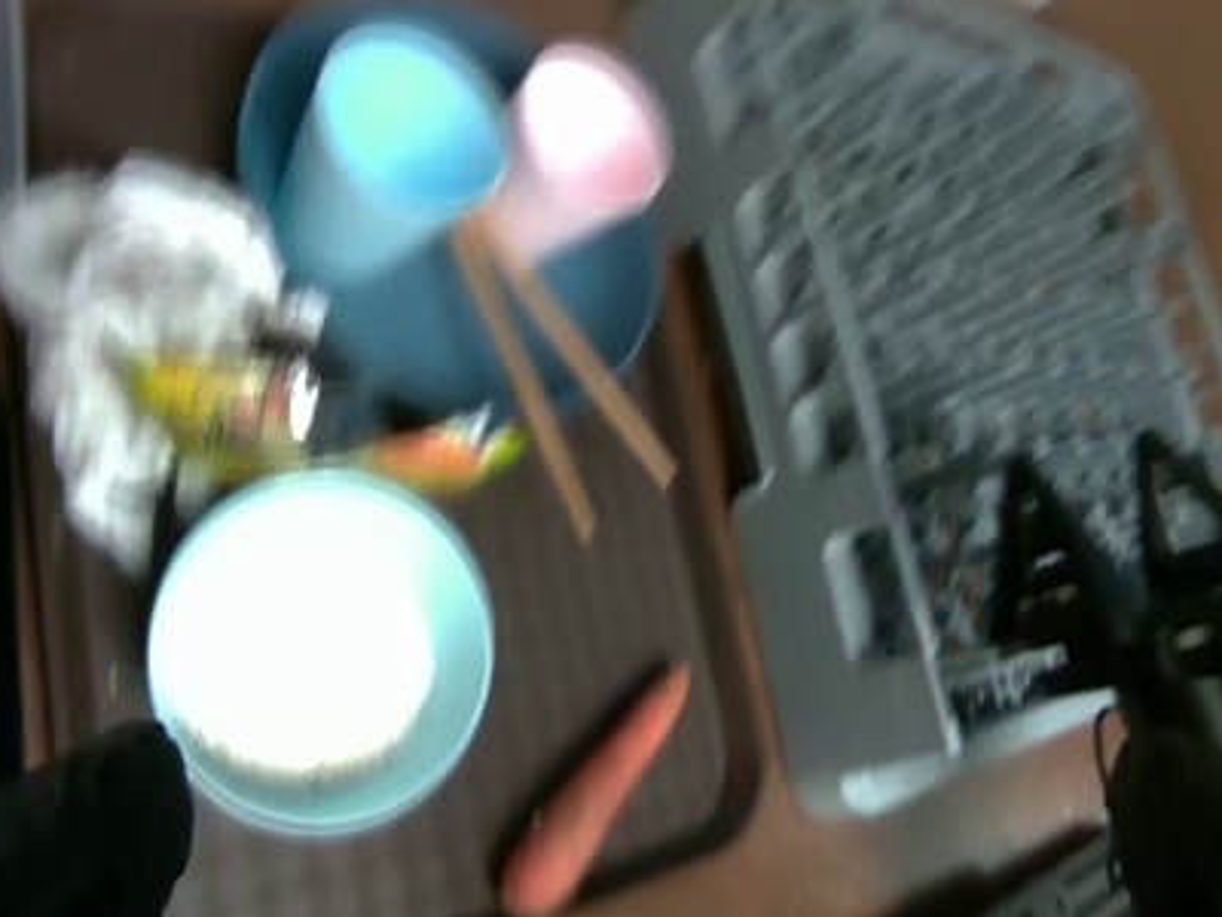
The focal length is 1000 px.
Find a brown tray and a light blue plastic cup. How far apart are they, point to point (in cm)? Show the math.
Brown tray: pixel (368, 903), depth ≈ 36.4 cm
Light blue plastic cup: pixel (401, 139), depth ≈ 40.7 cm
Offset in the image plane ≈ 29.4 cm
Depth offset = 40.7 − 36.4 = 4.3 cm
Distance = √(offset in the image plane² + depth offset²) = √(29.4² + 4.3²) = 29.7 cm
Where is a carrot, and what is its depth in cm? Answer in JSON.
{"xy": [551, 860], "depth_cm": 38.8}
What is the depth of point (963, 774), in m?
0.589
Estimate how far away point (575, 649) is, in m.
0.452
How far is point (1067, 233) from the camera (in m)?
0.789
